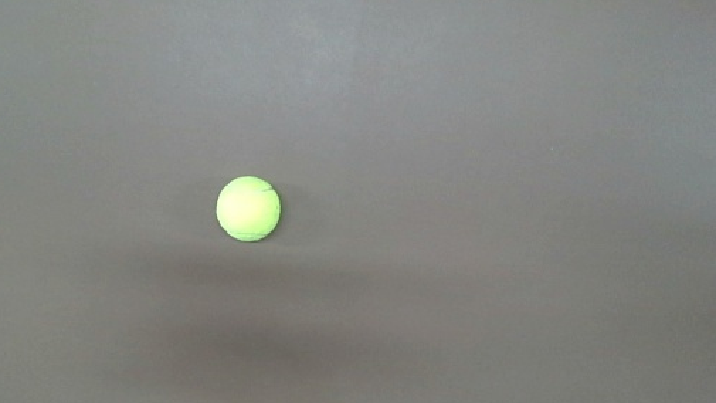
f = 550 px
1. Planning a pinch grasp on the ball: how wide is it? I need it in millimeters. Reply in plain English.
Roughly 66 millimetres.
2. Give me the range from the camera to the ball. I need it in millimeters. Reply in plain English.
Its depth is about 549 millimetres.
